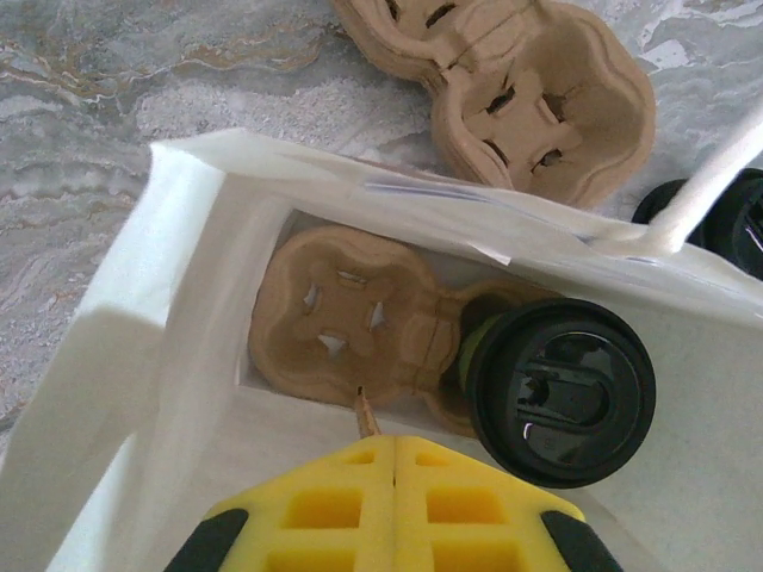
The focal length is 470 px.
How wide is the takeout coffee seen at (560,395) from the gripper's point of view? 8.5 cm
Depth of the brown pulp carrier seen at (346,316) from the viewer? I'd estimate 32.1 cm.
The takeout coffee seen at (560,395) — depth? That's 20.5 cm.
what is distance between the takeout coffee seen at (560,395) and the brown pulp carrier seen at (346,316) 15.9 cm
